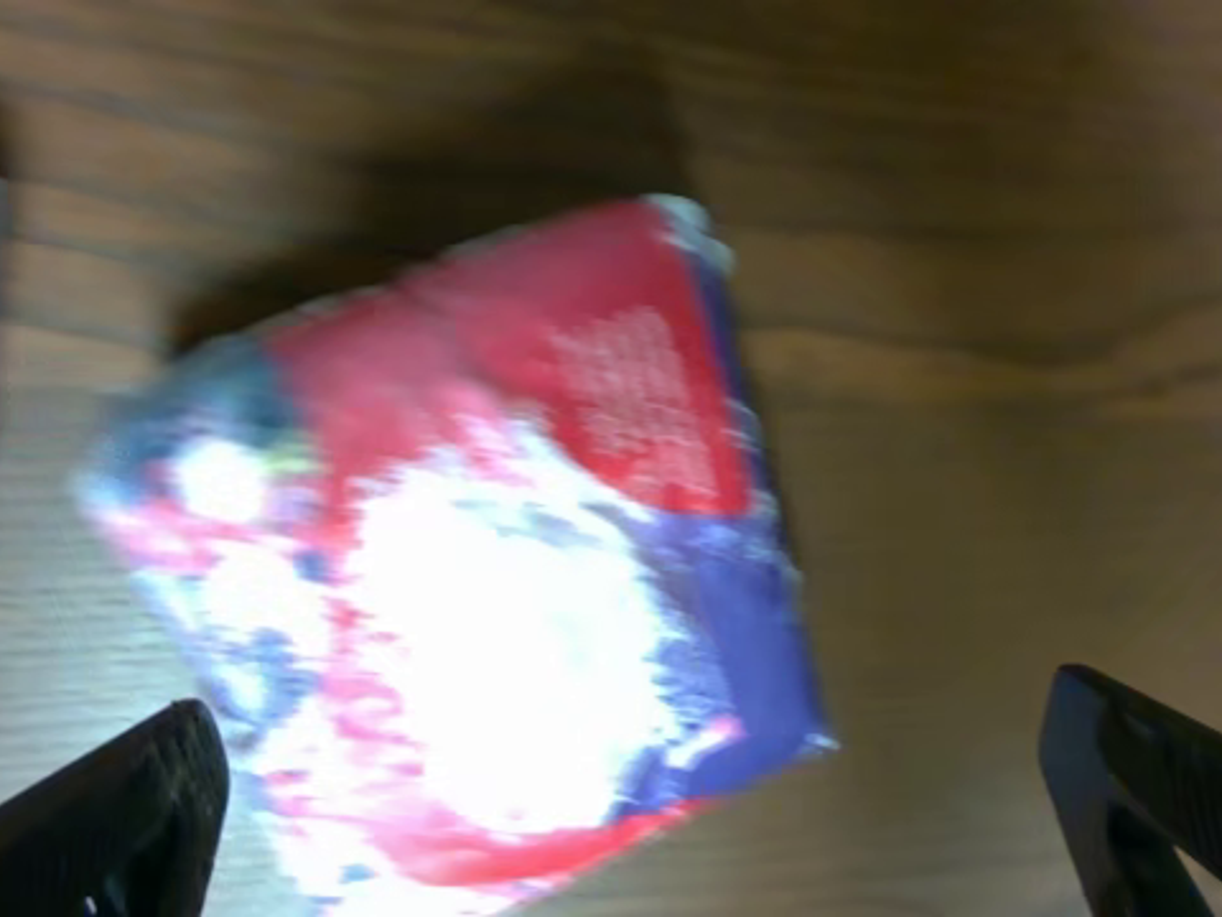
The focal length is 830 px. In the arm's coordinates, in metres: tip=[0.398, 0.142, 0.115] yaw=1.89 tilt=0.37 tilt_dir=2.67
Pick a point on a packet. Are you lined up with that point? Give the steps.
Packet: pixel (428, 500)
Spot straight below the gripper: (524, 586)
Offset right in the image ≈ -0.016 m
Offset up in the image ≈ 0.017 m
Image right, in the arm's axes = (cos(yaw), sin(yaw)) = (cos(1.89), sin(1.89)) = (-0.314, 0.949)
Image up, in the arm's axes = (-sin(yaw), cos(yaw)) = (-0.949, -0.314)
Move = offset right × image right + offset up × image up = -0.016 × (-0.314, 0.949) + 0.017 × (-0.949, -0.314) = (-0.011, -0.021) m
Target = tip + move = (0.398, 0.142) + (-0.011, -0.021) = (0.387, 0.121) m
Distance to move = √((-0.011)² + (-0.021)²) = 0.024 m
Lined up (within 0.02 m)? 0.024 ≥ 0.02, so no
